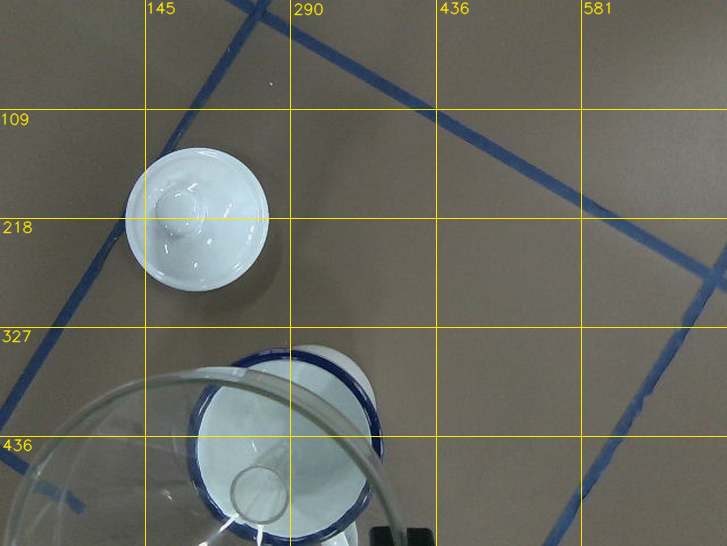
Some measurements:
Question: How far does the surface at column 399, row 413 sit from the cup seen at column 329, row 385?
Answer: Approximately 11.5 cm.

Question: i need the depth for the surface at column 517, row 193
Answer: That's 39.1 cm.

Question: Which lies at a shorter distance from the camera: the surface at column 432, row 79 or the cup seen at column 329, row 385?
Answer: That's the cup seen at column 329, row 385.

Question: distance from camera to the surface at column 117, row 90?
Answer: Maybe 41.1 cm.

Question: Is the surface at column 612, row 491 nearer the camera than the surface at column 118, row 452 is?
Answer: no

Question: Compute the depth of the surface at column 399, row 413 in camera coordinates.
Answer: Somewhere near 38.9 cm.

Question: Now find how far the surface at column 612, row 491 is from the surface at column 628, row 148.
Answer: Looks like 24.9 cm.

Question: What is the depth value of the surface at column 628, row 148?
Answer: Roughly 38.8 cm.

